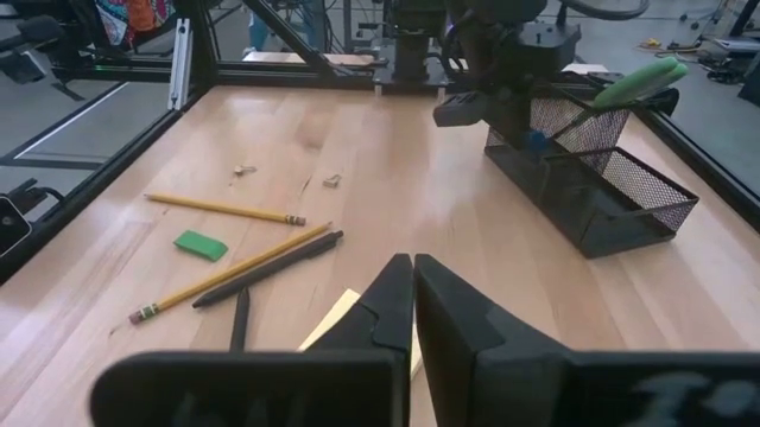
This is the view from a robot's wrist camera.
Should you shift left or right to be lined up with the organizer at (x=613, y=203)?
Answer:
The answer is right.
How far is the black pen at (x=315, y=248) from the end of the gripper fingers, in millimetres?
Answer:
Something like 261 millimetres.
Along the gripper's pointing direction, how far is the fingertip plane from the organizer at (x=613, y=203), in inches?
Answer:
12.1 inches more.
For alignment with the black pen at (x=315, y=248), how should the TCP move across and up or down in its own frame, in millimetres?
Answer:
You'd move 71 millimetres to the left and 104 millimetres down.
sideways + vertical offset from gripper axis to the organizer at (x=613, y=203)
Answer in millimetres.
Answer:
The in-plane displacement from the gripper axis to the organizer at (x=613, y=203) amounts to 251 millimetres to the right and 87 millimetres down.
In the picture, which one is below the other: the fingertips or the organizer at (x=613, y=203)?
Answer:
The fingertips appear below the organizer at (x=613, y=203) in the picture.
